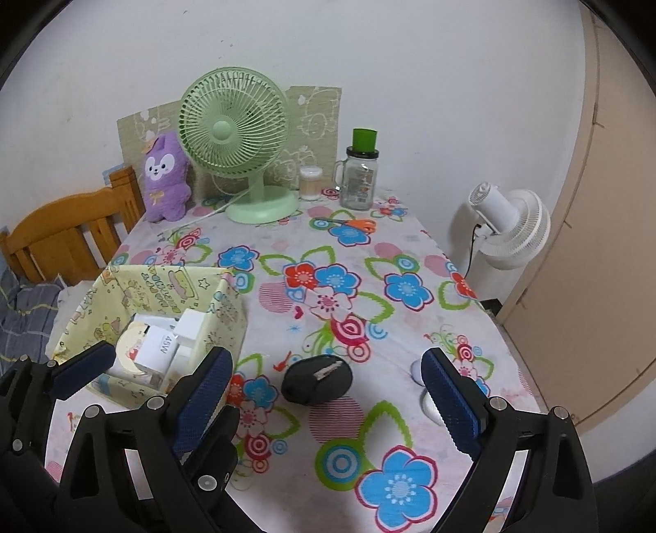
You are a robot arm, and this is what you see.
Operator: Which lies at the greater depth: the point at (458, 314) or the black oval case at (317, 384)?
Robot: It's the point at (458, 314).
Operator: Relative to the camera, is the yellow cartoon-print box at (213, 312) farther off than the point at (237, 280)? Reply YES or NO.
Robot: NO
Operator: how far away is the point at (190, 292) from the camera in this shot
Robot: Maybe 26.5 centimeters.
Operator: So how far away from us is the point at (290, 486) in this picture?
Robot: The camera is 17.8 centimeters from the point at (290, 486).
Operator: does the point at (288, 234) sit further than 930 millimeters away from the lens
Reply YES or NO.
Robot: NO
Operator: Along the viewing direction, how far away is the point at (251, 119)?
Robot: Looks like 33.3 centimeters.
